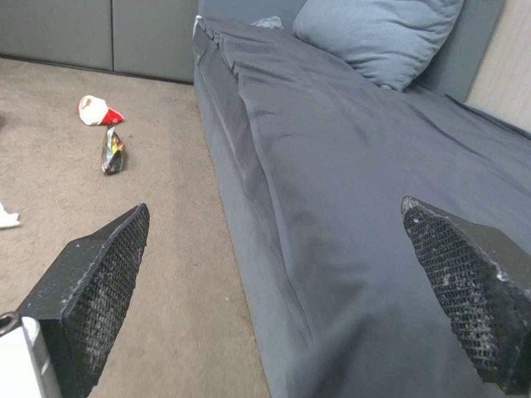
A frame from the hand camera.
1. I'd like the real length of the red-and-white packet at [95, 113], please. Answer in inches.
about 4.5 inches
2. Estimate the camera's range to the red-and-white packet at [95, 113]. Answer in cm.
about 105.5 centimeters
